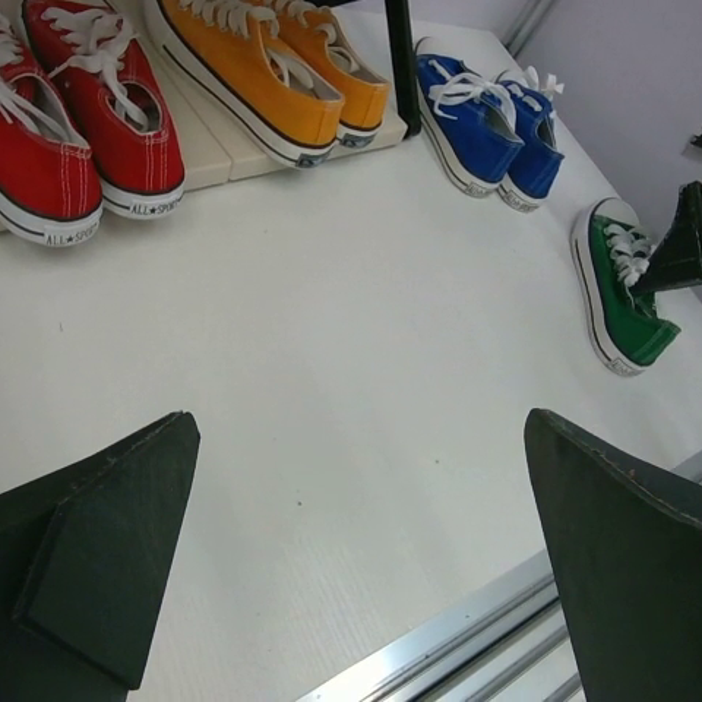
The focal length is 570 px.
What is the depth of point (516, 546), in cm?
44.2
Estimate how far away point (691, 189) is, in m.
0.550
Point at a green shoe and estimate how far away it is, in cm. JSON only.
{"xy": [629, 335], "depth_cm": 58.1}
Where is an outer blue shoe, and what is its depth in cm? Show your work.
Location: (470, 113)
Endpoints: (426, 130), (506, 92)
Size in the image = √((506 - 426)² + (130 - 92)²) = 89 px
Physical size ≈ 10.2 cm
Distance = focal length × physical size / size in the image = 570 × 10.2 / 89 = 65.3 cm
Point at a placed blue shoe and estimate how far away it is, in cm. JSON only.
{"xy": [528, 182], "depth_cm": 65.5}
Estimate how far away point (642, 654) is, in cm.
8.7
